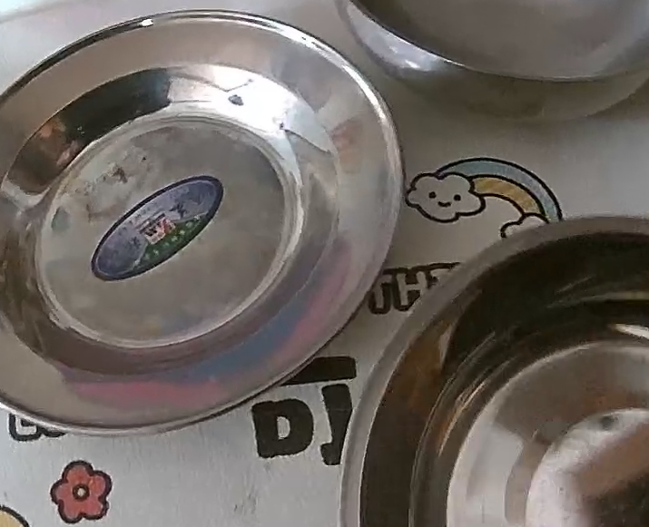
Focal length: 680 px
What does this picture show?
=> Shiny metal dishes, one with an oval sticker, sit on a white surface printed with cartoon pictures and dark lettering.
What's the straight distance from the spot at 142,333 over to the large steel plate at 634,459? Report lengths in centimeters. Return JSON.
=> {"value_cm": 15}
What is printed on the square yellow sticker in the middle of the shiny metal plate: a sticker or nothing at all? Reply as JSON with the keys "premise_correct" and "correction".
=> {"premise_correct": false, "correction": "The sticker on the metal plate is oval and mostly blue, with some green, not square and yellow."}
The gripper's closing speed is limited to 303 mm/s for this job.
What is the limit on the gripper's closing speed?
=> The gripper's closing speed is limited to 303 mm/s.
